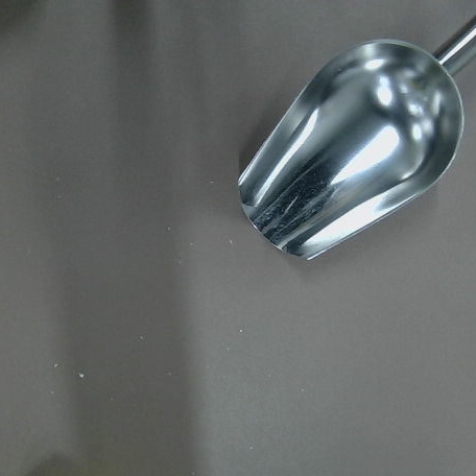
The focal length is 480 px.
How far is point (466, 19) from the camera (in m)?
0.319
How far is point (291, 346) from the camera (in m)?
0.342
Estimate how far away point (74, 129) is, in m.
0.328
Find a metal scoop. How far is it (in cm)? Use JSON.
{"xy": [371, 133], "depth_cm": 30.3}
